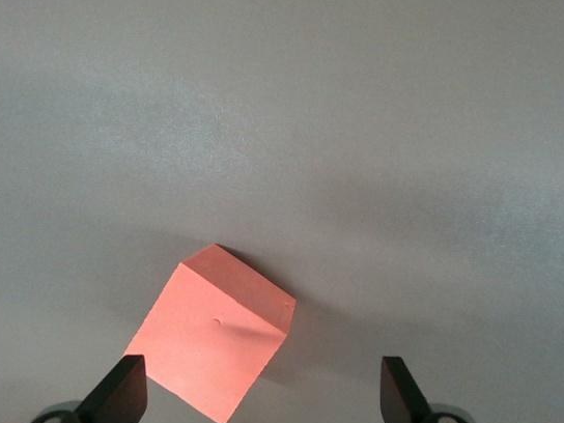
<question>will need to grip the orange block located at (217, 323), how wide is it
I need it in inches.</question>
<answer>2.4 inches.</answer>
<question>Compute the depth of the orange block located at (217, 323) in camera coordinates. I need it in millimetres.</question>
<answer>193 millimetres.</answer>
